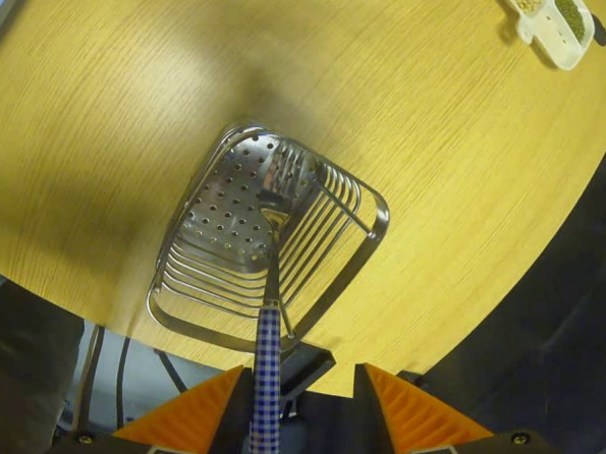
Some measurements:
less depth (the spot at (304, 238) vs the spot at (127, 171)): The spot at (127, 171)
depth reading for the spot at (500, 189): 0.28 metres
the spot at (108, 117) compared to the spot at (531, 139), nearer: The spot at (108, 117)
